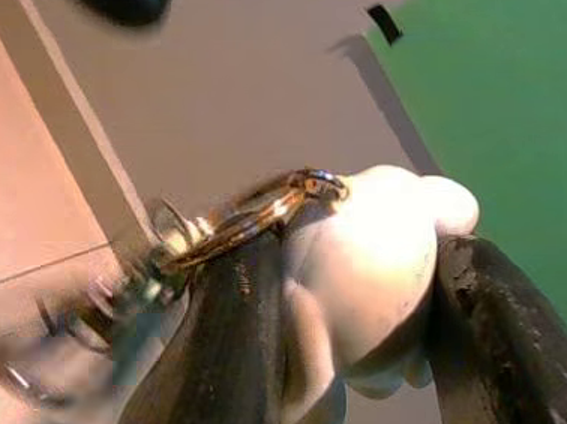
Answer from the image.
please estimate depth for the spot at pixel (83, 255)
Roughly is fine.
~94 centimeters
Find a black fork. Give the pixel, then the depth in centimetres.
There isn't a black fork in this view.
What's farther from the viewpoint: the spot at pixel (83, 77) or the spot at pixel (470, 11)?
The spot at pixel (83, 77)
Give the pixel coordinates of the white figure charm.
(372, 270)
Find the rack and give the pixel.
I can't see the rack here.
